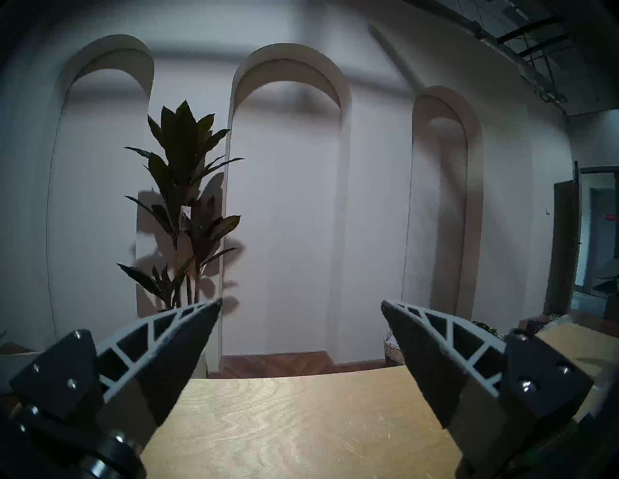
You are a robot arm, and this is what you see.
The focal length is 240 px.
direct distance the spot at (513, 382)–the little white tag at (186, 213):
1.356 m
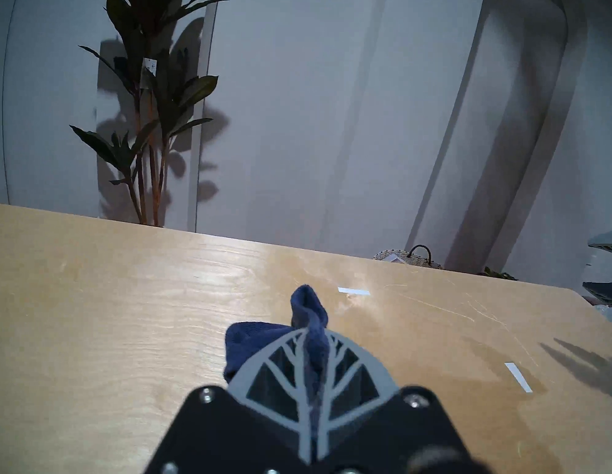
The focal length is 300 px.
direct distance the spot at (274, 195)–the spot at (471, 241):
1.446 m
